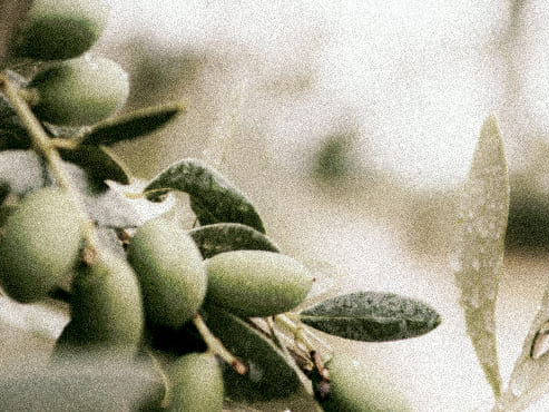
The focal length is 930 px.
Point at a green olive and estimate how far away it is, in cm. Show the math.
Location: (104, 311)
Edge pixels: (96, 355), (113, 255)
Apparent size = sqrt((113 - 96)**2 + (355 - 255)**2) = 101 px
True size ~ 1.7 cm
Distance = focal length * true size / apparent size = 930 * 1.7 / 101 = 15.7 cm
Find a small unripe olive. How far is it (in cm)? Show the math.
Location: (40, 244)
Edge pixels: (13, 298), (66, 190)
Apparent size = sqrt((66 - 13)**2 + (298 - 190)**2) = 120 px
True size ~ 1.9 cm
Distance = focal length * true size / apparent size = 930 * 1.9 / 120 = 14.7 cm
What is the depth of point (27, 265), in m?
0.15
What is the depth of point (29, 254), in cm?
14.6
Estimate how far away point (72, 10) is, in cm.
16.8
